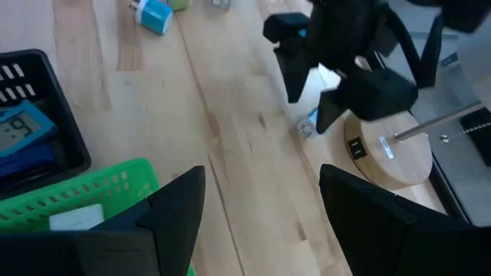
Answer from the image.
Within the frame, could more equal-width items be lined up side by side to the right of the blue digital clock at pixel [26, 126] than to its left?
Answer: yes
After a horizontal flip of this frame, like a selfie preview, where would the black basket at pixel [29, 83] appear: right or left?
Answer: right
